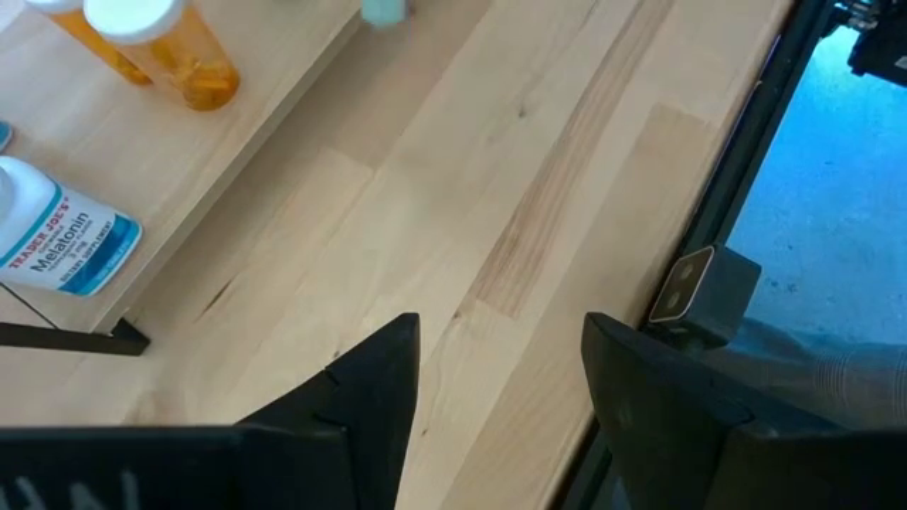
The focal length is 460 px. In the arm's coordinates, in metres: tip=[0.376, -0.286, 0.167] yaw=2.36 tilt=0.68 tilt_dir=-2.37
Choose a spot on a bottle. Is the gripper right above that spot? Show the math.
Bottle: pixel (67, 238)
Spot straight below the gripper: (472, 384)
Offset right in the image ≈ -0.192 m
Offset up in the image ≈ 0.060 m
Image right, in the arm's axes = (cos(yaw), sin(yaw)) = (cos(2.36), sin(2.36)) = (-0.710, 0.704)
Image up, in the arm's axes = (-sin(yaw), cos(yaw)) = (-0.704, -0.710)
Move = offset right · image right + offset up · image up = -0.192 · (-0.710, 0.704) + 0.060 · (-0.704, -0.710) = (0.094, -0.178) m
Goal = tip + move = (0.376, -0.286) + (0.094, -0.178) = (0.470, -0.464) m
Distance to move = √(0.094² + (-0.178)²) = 0.201 m
Lined up (within 0.02 m)? 0.201 ≥ 0.02, so no
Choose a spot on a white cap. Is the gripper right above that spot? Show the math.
White cap: pixel (131, 21)
Spot straight below the gripper: (472, 384)
Offset right in the image ≈ -0.162 m
Offset up in the image ≈ 0.156 m
Image right, in the arm's axes = (cos(yaw), sin(yaw)) = (cos(2.36), sin(2.36)) = (-0.710, 0.704)
Image up, in the arm's axes = (-sin(yaw), cos(yaw)) = (-0.704, -0.710)
Move = offset right · image right + offset up · image up = -0.162 · (-0.710, 0.704) + 0.156 · (-0.704, -0.710) = (0.005, -0.225) m
Goal = tip + move = (0.376, -0.286) + (0.005, -0.225) = (0.381, -0.511) m
Distance to move = √(0.005² + (-0.225)²) = 0.225 m
Lined up (within 0.02 m)? 0.225 ≥ 0.02, so no
